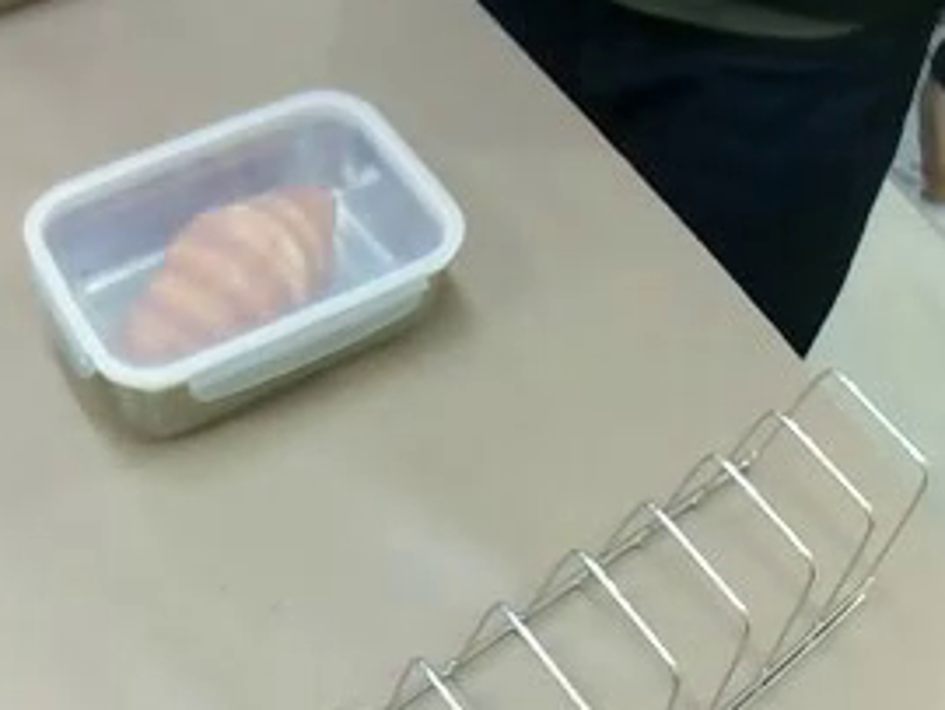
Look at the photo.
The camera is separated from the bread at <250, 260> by 62 cm.
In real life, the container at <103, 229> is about 20 cm long.
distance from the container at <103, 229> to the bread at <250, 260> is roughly 8 cm
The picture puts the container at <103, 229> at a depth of 62 cm.
